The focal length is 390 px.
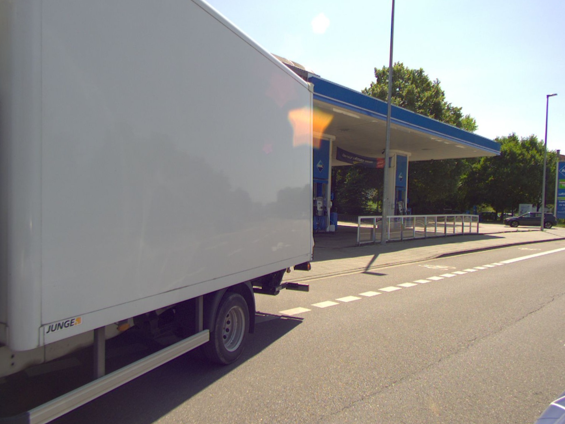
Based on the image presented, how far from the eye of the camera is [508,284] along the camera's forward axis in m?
8.71

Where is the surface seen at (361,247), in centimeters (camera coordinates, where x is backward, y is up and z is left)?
(-1457, -122, -285)

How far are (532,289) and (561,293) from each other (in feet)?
1.45

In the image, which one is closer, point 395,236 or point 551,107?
point 395,236

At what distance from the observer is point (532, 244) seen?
63.4 feet

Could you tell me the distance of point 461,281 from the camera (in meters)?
8.93

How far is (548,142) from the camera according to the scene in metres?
53.2

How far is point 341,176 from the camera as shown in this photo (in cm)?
5167

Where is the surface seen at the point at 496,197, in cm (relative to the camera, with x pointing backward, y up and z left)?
(-5363, 189, -2770)

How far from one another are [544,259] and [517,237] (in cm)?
969

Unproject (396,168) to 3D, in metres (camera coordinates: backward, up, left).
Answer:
(-23.77, 2.48, -6.64)

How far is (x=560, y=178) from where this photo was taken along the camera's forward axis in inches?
1809

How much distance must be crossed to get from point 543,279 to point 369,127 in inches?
386

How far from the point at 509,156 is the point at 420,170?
749 inches

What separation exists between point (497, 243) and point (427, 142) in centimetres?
612

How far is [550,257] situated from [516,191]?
154ft

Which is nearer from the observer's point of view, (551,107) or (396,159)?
(396,159)

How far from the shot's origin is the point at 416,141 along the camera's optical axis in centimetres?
2118

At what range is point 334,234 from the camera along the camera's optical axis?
1903 cm

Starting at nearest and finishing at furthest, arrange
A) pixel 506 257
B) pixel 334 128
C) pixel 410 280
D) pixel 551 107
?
pixel 410 280 → pixel 506 257 → pixel 334 128 → pixel 551 107

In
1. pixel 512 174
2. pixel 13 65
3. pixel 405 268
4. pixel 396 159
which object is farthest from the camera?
pixel 512 174

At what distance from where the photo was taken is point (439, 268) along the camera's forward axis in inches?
432

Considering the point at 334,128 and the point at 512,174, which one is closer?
the point at 334,128
